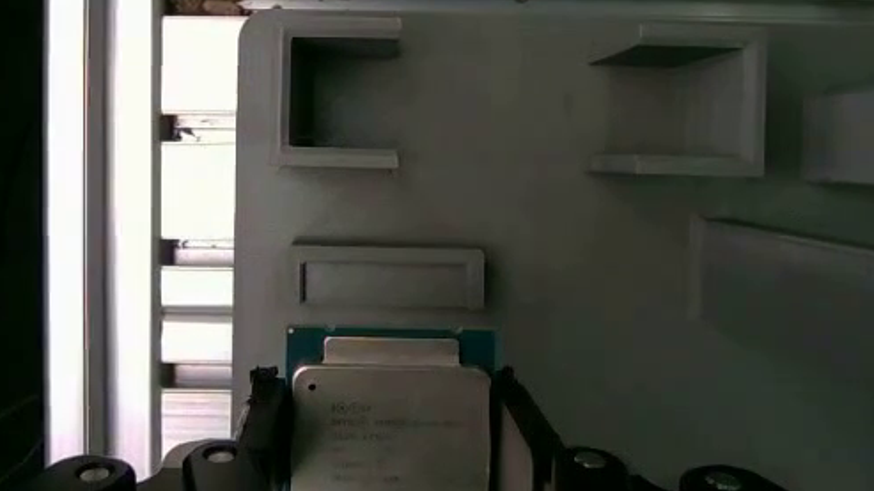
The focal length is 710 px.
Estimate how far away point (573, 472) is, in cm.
10.4
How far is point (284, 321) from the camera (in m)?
0.218
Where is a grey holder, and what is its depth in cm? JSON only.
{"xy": [686, 80], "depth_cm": 20.7}
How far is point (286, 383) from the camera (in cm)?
15.3
